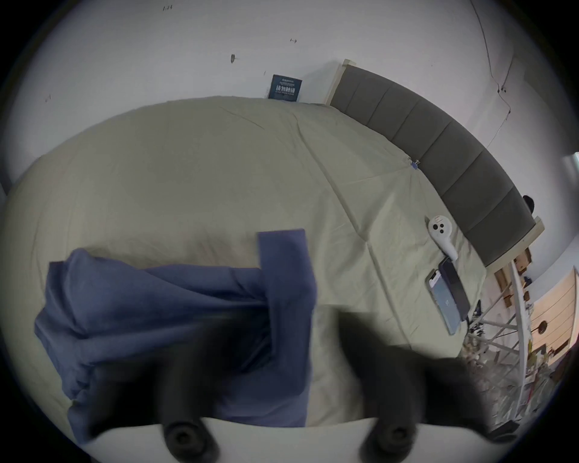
**how far away is the spot at (154, 316) from the camera in this shot
(Unit: cm) Round it. Tell me briefly.**
I'd estimate 11 centimetres.

**how much behind the spot at (211, 221) is the spot at (236, 143)
(Unit: cm) Round it. Tell me briefly.**
It's 12 centimetres farther away.

**which is nearer, the spot at (154, 326) or the spot at (241, 262)
Tell me briefly.**
Closer: the spot at (154, 326)

